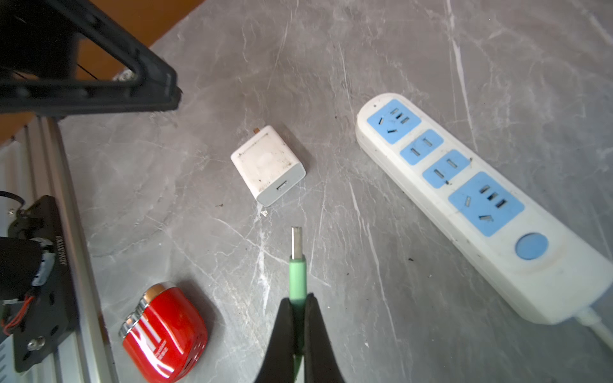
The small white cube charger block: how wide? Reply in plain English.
0.051 m, roughly.
